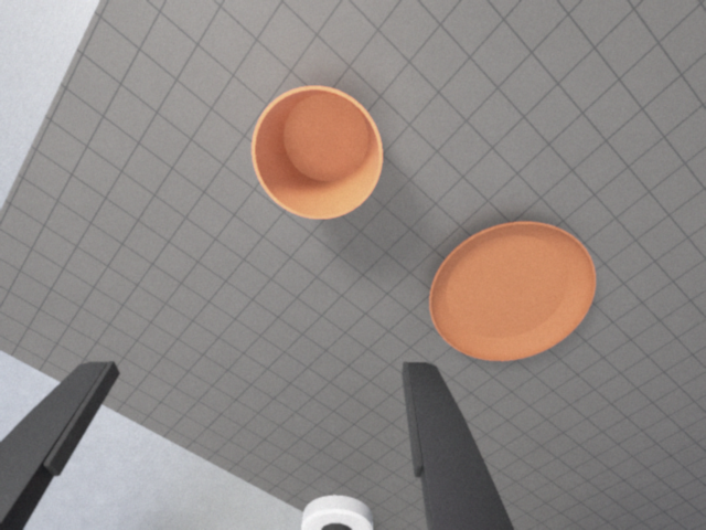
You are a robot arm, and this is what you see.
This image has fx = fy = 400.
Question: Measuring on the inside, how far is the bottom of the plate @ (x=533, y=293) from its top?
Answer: around 1.3cm

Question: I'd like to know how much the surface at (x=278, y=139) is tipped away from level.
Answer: around 82 degrees

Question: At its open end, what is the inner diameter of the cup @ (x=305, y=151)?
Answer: around 7.7cm

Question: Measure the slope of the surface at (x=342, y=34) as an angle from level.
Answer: around 0 degrees

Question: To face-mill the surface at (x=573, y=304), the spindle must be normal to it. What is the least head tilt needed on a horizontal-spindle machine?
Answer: around 58 degrees

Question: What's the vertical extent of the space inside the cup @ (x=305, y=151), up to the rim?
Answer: around 6.1cm

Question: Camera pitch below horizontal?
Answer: around 63 degrees

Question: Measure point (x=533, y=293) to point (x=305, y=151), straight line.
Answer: around 23.0cm

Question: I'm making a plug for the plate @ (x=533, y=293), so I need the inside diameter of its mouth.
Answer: around 13.5cm

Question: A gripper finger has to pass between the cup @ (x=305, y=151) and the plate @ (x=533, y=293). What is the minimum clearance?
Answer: around 9.6cm

